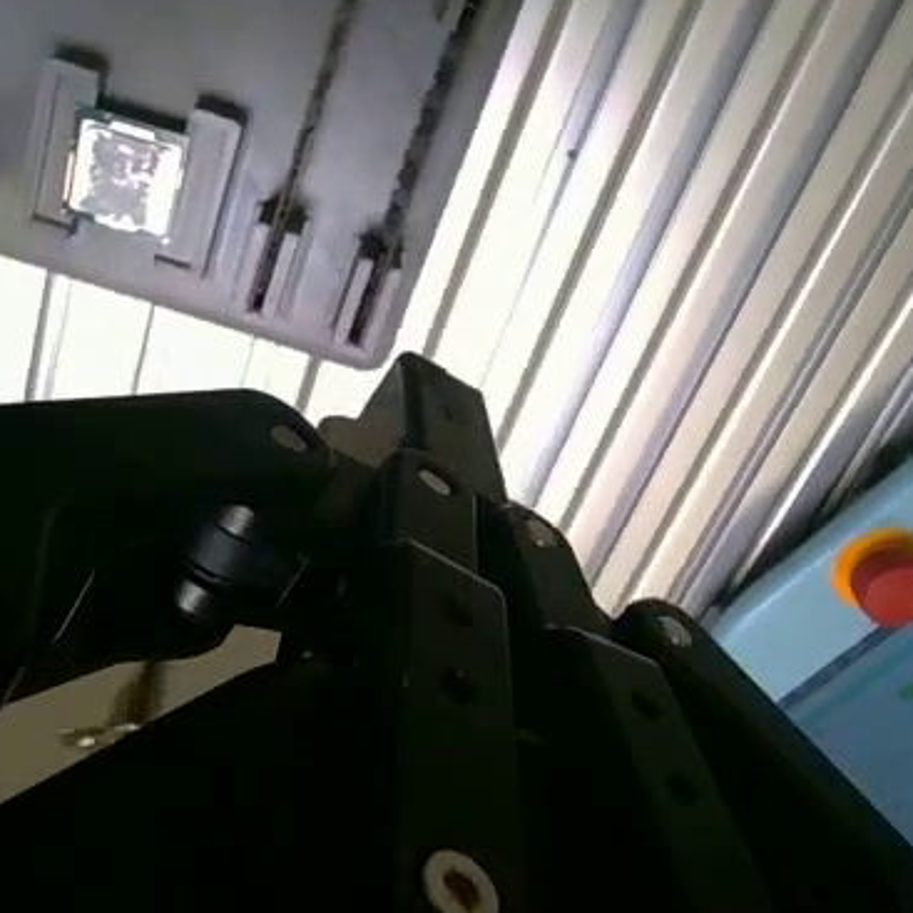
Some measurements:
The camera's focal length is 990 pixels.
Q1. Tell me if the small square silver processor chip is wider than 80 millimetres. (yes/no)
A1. No.

